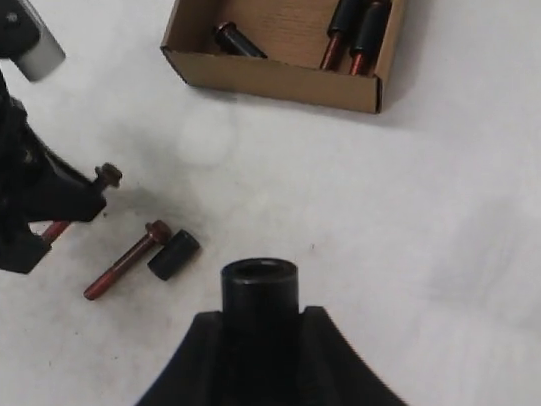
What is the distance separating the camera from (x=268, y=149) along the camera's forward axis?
1.144ft

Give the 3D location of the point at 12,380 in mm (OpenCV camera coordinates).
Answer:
(-183, 126, 348)

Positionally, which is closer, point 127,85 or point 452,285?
point 452,285

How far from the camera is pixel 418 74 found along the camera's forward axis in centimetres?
33.8

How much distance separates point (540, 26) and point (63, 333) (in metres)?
0.39

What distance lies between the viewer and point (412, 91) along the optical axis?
33.6 cm

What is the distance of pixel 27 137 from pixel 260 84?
0.15m

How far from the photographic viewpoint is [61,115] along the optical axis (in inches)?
15.61

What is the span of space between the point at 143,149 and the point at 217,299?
12.9 cm

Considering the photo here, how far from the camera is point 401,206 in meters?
0.32

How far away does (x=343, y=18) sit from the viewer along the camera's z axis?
1.129 feet

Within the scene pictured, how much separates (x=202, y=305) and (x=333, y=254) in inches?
3.72

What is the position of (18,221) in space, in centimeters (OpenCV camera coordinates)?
(-14.0, 1.0, 27.2)

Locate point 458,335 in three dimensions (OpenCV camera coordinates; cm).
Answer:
(10.9, 7.7, 29.1)

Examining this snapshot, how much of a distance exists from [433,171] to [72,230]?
10.32 inches

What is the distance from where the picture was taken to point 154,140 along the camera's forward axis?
0.37 metres

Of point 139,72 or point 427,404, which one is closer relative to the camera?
point 427,404

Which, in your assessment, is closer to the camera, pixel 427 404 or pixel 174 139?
pixel 427 404

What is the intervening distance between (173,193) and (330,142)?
0.391ft

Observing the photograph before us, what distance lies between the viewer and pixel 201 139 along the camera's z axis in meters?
0.36

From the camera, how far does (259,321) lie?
0.10m
